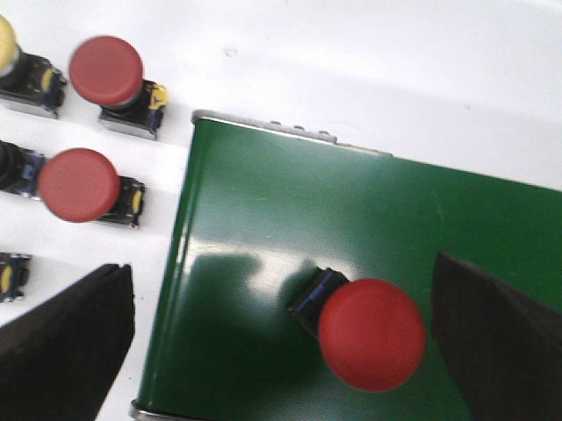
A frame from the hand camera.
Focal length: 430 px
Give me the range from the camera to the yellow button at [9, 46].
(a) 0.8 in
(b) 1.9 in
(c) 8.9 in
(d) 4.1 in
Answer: c
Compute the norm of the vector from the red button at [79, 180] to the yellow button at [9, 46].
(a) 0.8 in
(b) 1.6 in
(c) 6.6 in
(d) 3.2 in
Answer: d
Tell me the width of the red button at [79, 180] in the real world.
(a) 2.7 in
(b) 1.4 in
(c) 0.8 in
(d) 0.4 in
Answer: b
